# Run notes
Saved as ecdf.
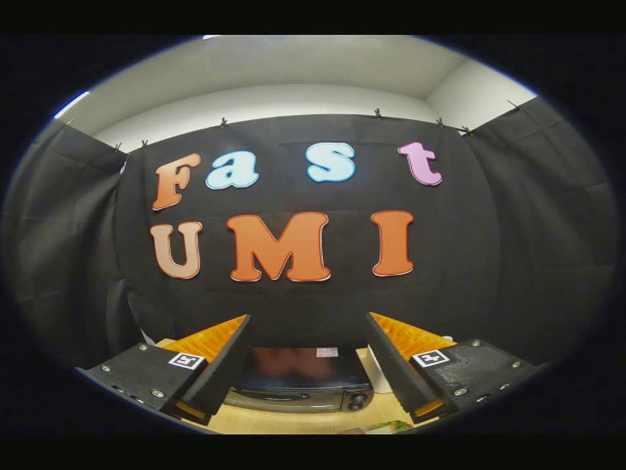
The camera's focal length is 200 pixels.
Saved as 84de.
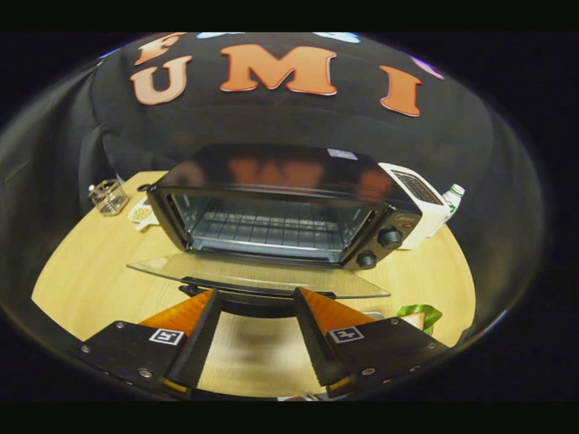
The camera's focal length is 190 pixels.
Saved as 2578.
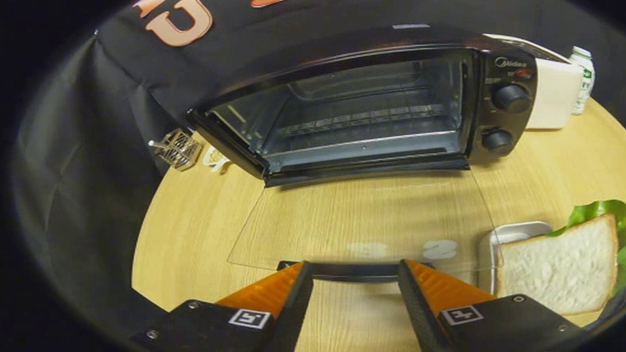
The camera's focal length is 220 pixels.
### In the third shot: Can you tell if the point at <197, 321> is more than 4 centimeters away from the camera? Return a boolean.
True

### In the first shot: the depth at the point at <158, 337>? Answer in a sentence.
It's 60.7 centimeters away.

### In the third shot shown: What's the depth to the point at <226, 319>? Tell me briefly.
7.1 centimeters, roughly.

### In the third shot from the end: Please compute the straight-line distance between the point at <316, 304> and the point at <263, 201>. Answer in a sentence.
It comes to 40.8 centimeters.

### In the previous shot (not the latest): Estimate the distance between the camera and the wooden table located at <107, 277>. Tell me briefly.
About 22.3 centimeters.

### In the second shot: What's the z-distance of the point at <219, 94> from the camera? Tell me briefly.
Maybe 45.9 centimeters.

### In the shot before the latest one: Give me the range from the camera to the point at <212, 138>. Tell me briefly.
Maybe 57.2 centimeters.

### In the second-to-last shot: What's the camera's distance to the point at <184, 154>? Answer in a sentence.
It's 60.9 centimeters away.

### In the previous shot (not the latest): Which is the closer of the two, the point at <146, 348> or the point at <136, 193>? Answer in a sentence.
The point at <146, 348> is closest.

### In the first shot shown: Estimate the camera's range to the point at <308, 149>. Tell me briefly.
Maybe 69.3 centimeters.

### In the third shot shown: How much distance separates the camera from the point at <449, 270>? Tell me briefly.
Estimated at 19.5 centimeters.

